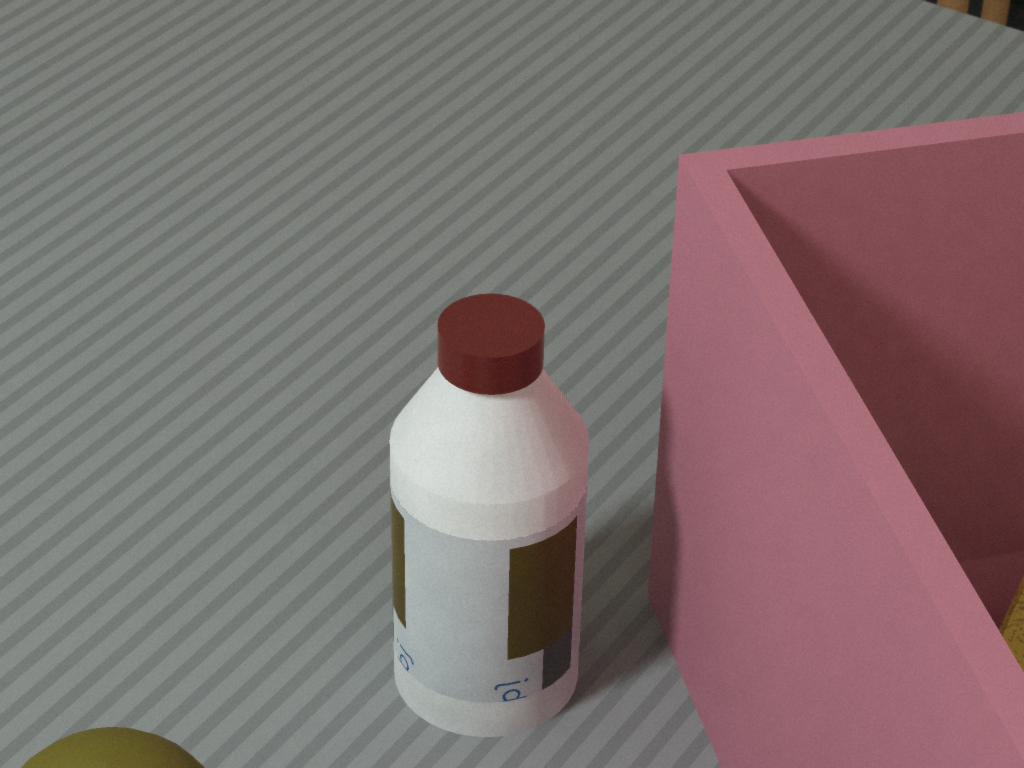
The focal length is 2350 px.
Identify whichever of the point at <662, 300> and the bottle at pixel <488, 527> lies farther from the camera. The point at <662, 300>.
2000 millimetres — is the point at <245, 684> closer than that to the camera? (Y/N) Y.
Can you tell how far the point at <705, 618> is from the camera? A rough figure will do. 702 millimetres.
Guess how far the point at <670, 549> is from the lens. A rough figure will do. 730 millimetres.
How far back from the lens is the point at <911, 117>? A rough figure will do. 1004 millimetres.
